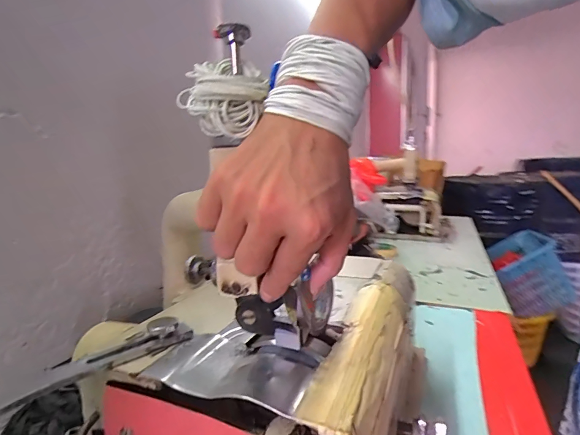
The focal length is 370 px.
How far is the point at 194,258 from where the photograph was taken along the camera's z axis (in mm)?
296

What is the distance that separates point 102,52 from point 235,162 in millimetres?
463

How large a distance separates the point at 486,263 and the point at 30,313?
0.968 metres

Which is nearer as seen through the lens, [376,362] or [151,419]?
[151,419]

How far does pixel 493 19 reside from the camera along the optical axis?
0.918 ft

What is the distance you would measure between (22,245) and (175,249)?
18.6cm

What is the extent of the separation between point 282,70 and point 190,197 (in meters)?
0.177

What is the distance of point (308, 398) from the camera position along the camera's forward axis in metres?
0.232

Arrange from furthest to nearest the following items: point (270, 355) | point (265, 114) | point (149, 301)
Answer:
1. point (149, 301)
2. point (270, 355)
3. point (265, 114)

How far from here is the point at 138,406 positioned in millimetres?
252

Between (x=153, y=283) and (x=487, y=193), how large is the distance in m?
2.051

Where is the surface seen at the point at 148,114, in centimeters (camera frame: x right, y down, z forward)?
(-24.4, -17.8, 64.3)

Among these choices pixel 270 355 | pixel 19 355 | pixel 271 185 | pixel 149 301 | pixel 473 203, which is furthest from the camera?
pixel 473 203

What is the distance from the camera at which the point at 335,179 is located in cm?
21.6

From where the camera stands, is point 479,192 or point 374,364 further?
point 479,192

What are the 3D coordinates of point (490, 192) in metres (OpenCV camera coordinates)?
(1.146, -0.146, 2.130)

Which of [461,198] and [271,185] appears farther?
[461,198]

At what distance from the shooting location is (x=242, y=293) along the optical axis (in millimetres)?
265

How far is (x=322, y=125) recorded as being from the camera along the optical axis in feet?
0.736

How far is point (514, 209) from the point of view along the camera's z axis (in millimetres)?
2046

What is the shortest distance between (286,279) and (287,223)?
47 millimetres

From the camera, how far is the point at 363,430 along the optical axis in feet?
0.711

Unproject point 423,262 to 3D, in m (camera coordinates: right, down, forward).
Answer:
(0.348, 0.118, 0.971)
